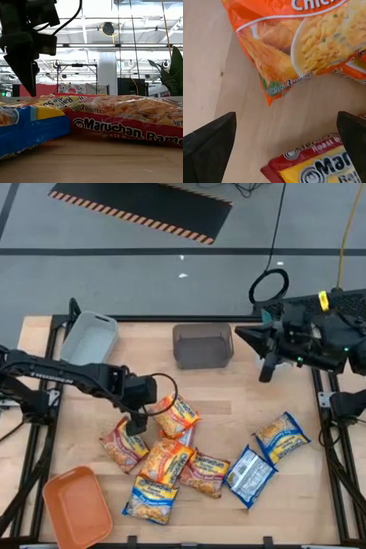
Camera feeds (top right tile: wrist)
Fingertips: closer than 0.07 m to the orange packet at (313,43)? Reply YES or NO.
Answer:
YES
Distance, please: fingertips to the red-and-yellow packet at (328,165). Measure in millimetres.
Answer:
66 mm
